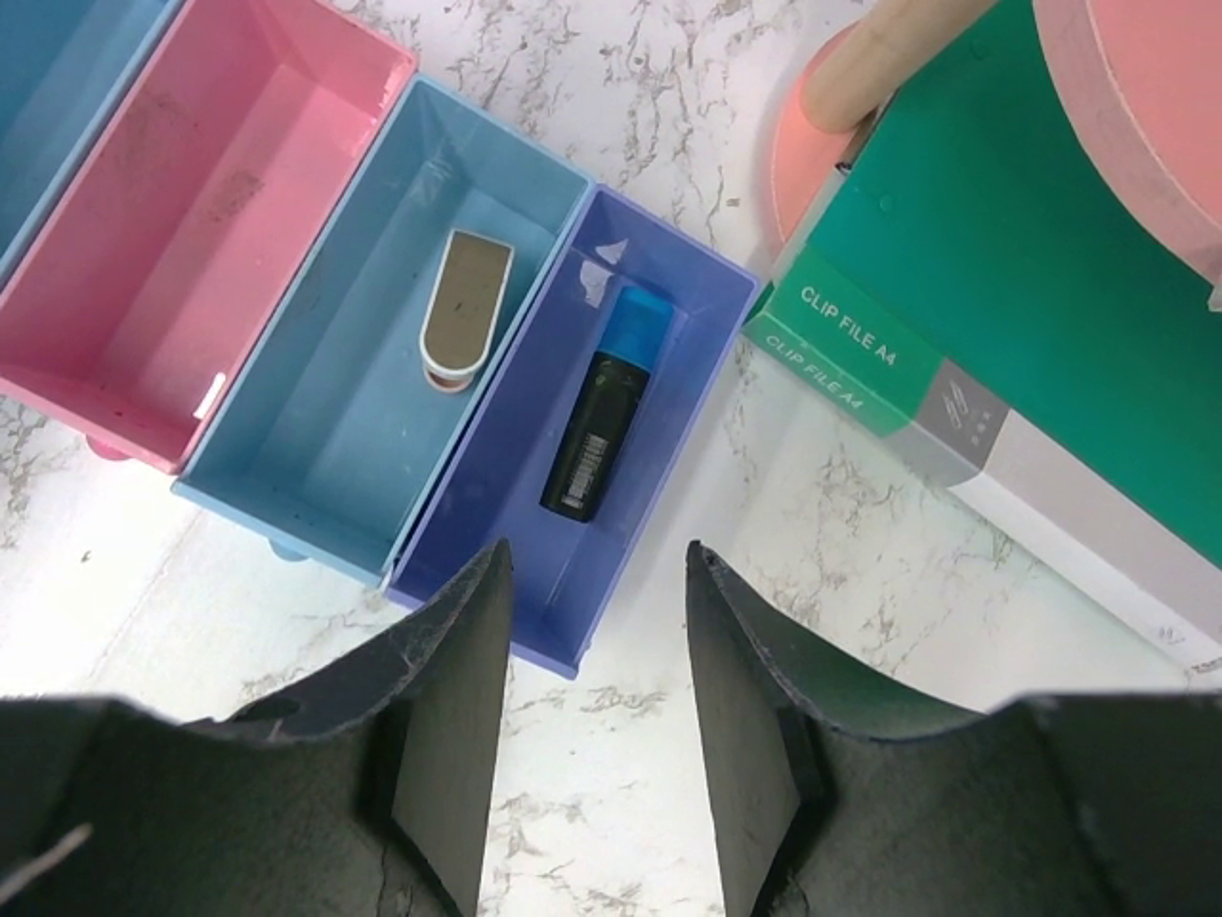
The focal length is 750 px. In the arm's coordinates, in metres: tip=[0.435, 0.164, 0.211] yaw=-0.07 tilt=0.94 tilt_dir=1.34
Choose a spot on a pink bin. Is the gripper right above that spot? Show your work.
Pink bin: at (142, 297)
Spot straight below the gripper: (512, 530)
Error right in the picture ≈ -0.153 m
Error up in the picture ≈ 0.099 m
Picture right, in the arm's axes = (cos(yaw), sin(yaw)) = (cos(-0.07), sin(-0.07)) = (0.998, -0.070)
Picture up, in the arm's axes = (-sin(yaw), cos(yaw)) = (0.070, 0.998)
Move = error right * picture right + error up * picture up = -0.153 * (0.998, -0.070) + 0.099 * (0.070, 0.998) = (-0.146, 0.110) m
Goal = tip + move = (0.435, 0.164) + (-0.146, 0.110) = (0.289, 0.274) m
Distance to move = sqrt((-0.146)^2 + 0.110^2) = 0.183 m
Lined up (within 0.02 m)? 0.183 >= 0.02, so no
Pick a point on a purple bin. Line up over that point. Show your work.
Purple bin: at (485, 497)
Spot straight below the gripper: (512, 530)
Error right in the picture ≈ -0.012 m
Error up in the picture ≈ 0.015 m
Picture right, in the arm's axes = (cos(yaw), sin(yaw)) = (cos(-0.07), sin(-0.07)) = (0.998, -0.070)
Picture up, in the arm's axes = (-sin(yaw), cos(yaw)) = (0.070, 0.998)
Move = error right * picture right + error up * picture up = -0.012 * (0.998, -0.070) + 0.015 * (0.070, 0.998) = (-0.011, 0.016) m
Goal = tip + move = (0.435, 0.164) + (-0.011, 0.016) = (0.424, 0.180) m
Distance to move = sqrt((-0.011)^2 + 0.016^2) = 0.019 m
Already lined up (within 0.02 m)? 0.019 < 0.02, so yes
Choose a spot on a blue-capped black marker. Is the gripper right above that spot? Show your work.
Blue-capped black marker: at (625, 358)
Spot straight below the gripper: (512, 530)
Error right in the picture ≈ 0.048 m
Error up in the picture ≈ 0.076 m
Picture right, in the arm's axes = (cos(yaw), sin(yaw)) = (cos(-0.07), sin(-0.07)) = (0.998, -0.070)
Picture up, in the arm's axes = (-sin(yaw), cos(yaw)) = (0.070, 0.998)
Move = error right * picture right + error up * picture up = 0.048 * (0.998, -0.070) + 0.076 * (0.070, 0.998) = (0.053, 0.072) m
Goal = tip + move = (0.435, 0.164) + (0.053, 0.072) = (0.488, 0.236) m
Distance to move = sqrt(0.053^2 + 0.072^2) = 0.089 m
Lined up (within 0.02 m)? 0.089 >= 0.02, so no
